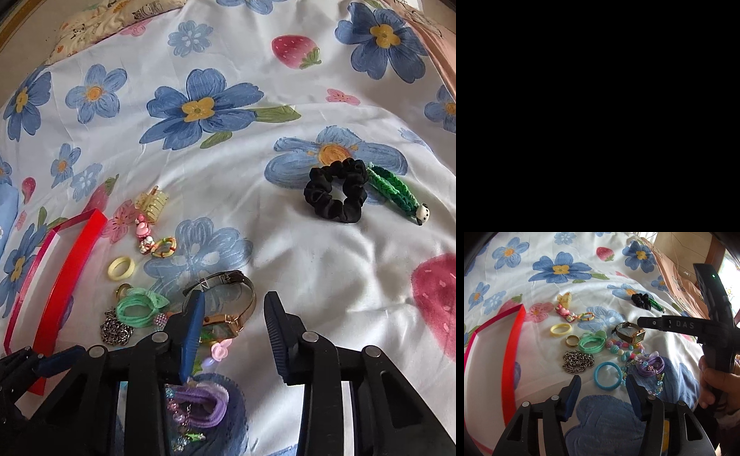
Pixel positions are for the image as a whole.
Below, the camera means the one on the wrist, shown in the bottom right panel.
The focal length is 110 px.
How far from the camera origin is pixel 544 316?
7.82 inches

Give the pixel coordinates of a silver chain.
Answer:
(577,364)

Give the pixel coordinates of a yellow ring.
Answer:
(560,330)

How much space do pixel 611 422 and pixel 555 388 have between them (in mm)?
80

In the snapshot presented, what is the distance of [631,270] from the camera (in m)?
0.507

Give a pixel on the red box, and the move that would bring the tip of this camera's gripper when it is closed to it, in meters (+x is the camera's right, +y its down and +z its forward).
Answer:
(514, 349), offset (-0.145, -0.036, -0.003)

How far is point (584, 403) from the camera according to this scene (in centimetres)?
11.3

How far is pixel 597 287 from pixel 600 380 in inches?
11.56

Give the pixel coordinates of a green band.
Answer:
(592, 345)

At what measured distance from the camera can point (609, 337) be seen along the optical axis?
18.9 centimetres

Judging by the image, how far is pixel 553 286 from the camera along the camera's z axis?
0.261m

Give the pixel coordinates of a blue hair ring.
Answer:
(608, 376)

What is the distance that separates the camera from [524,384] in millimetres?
111

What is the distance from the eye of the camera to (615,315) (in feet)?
0.759

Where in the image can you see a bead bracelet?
(650, 367)

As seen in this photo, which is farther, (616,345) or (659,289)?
(659,289)

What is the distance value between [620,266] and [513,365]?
2.228 feet

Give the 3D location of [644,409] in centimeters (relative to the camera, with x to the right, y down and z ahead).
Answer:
(3.1, 4.4, 6.7)

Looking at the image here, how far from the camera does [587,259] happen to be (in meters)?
0.402

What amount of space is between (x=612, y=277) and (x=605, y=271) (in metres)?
0.066

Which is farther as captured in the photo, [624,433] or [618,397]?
[618,397]

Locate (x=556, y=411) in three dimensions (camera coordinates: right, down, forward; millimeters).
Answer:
(-35, 45, 63)

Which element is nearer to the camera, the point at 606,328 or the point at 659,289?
the point at 606,328
